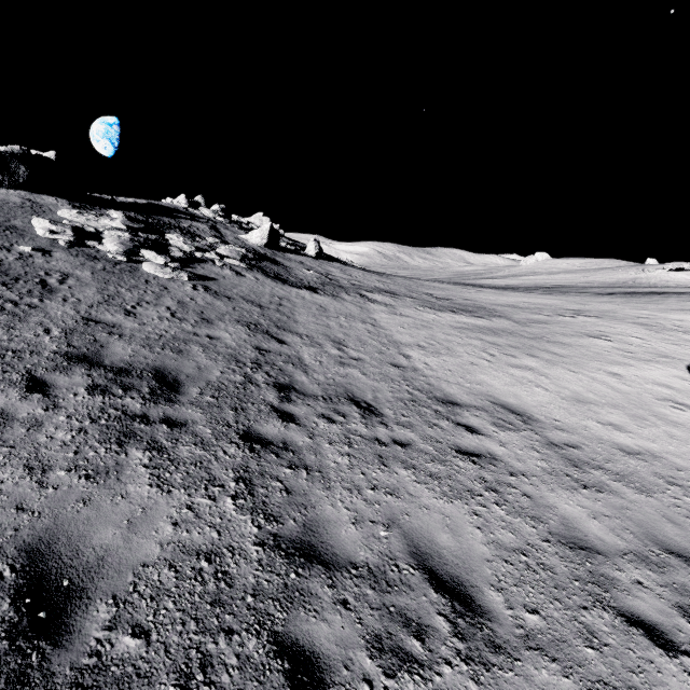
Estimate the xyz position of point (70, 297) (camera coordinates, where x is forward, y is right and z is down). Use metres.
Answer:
(9.55, -7.60, -1.33)

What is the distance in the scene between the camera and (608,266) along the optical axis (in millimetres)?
59500

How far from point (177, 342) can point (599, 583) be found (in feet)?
30.5

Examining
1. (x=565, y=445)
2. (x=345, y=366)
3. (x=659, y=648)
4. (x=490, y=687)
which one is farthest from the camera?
(x=345, y=366)

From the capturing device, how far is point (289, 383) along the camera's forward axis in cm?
823

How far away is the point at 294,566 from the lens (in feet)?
13.0

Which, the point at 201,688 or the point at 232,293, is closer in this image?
the point at 201,688

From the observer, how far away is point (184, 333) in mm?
9336

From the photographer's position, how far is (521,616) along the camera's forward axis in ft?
13.0

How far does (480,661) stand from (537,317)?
1767 centimetres

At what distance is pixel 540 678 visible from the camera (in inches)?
134

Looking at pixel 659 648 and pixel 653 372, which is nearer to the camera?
pixel 659 648

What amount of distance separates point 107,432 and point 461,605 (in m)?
5.35

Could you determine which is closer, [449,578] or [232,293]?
[449,578]

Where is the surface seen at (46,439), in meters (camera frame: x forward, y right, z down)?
(4.82, -4.16, 1.32)

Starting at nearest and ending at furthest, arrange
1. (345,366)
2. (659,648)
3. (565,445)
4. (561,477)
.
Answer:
(659,648), (561,477), (565,445), (345,366)

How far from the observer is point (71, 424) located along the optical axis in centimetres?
520

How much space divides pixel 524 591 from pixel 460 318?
14.2 m

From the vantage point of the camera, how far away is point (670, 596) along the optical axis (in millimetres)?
4566

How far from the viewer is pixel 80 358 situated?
22.7 ft

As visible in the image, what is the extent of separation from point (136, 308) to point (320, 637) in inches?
379

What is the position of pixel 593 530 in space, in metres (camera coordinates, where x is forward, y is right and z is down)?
(5.45, 3.93, 2.94)

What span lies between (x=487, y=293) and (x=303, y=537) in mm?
25832
